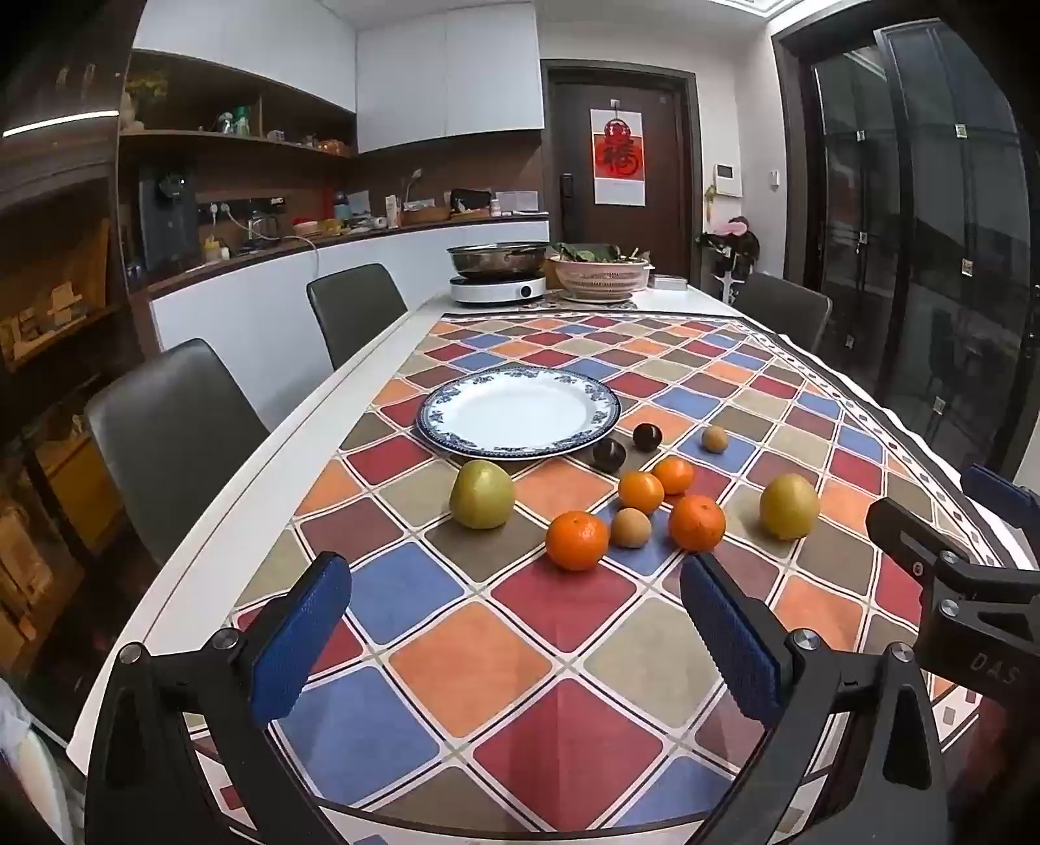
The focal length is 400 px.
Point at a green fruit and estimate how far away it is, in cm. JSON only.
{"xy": [481, 500], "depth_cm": 26.4}
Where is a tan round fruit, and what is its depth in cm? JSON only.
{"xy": [788, 506], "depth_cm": 23.3}
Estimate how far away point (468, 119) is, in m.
1.550
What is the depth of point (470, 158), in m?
1.889
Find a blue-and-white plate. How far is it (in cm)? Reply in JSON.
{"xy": [514, 412], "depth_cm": 44.1}
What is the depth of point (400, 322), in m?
0.878
